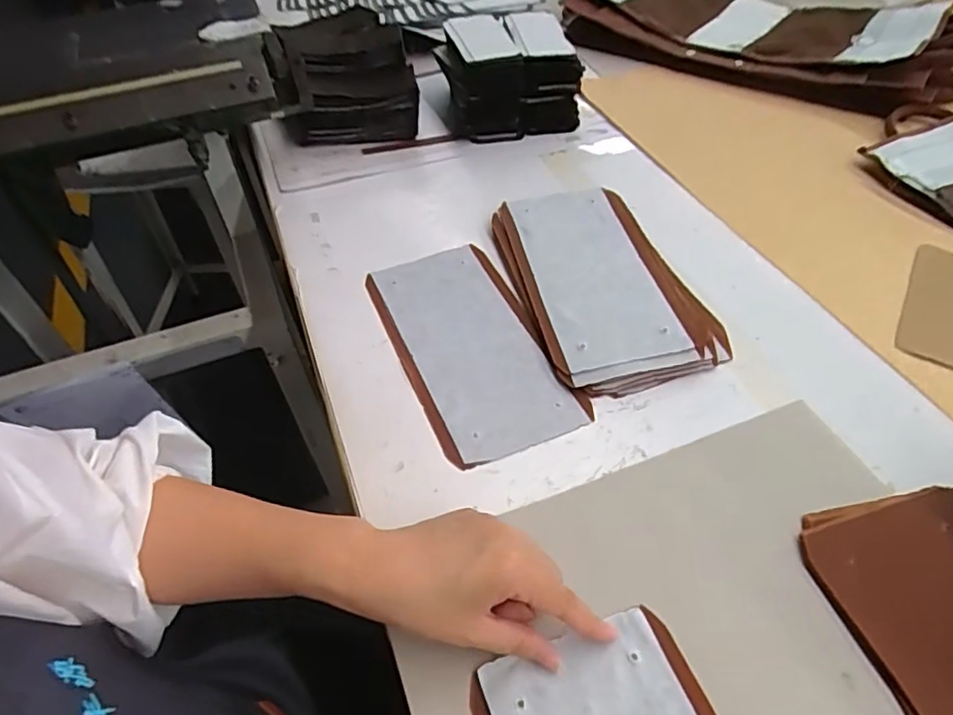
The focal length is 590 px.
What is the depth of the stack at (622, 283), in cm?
57.9
